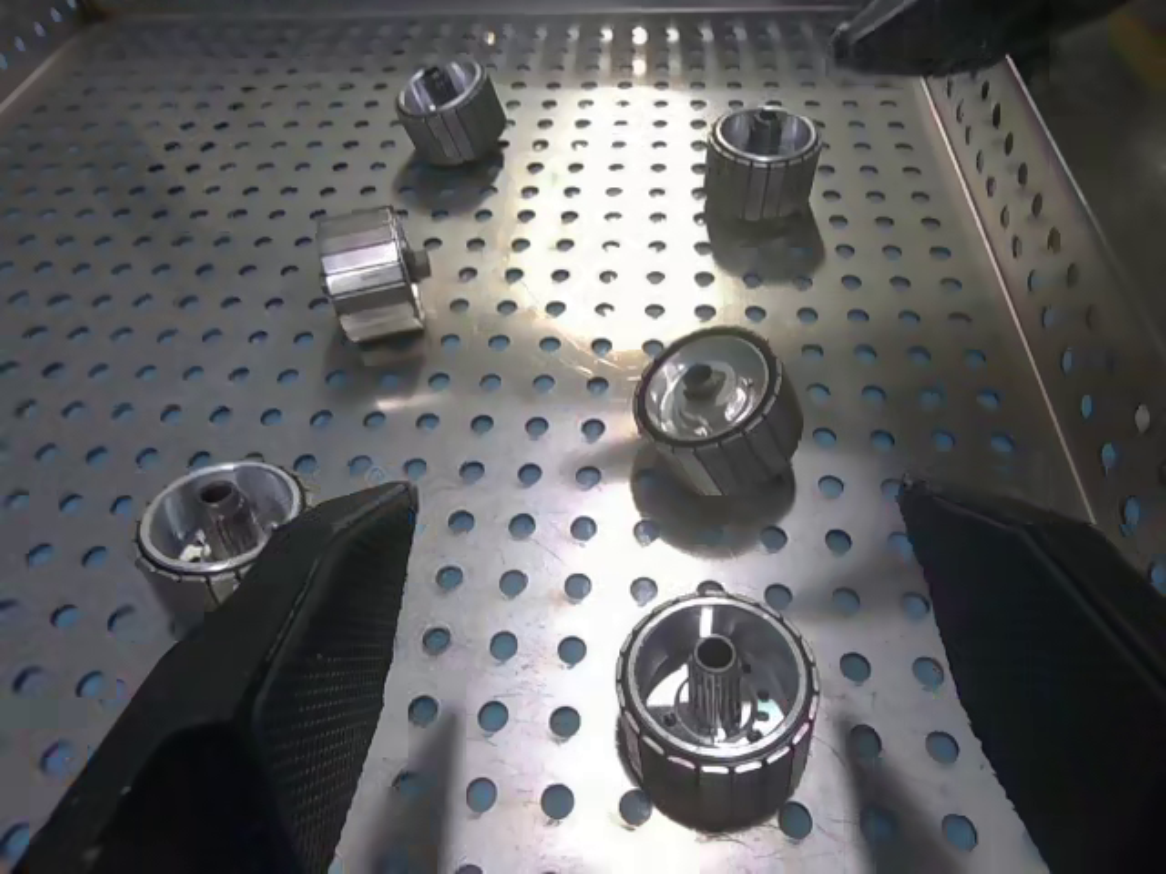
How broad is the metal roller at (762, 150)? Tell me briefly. 1.4 inches, roughly.
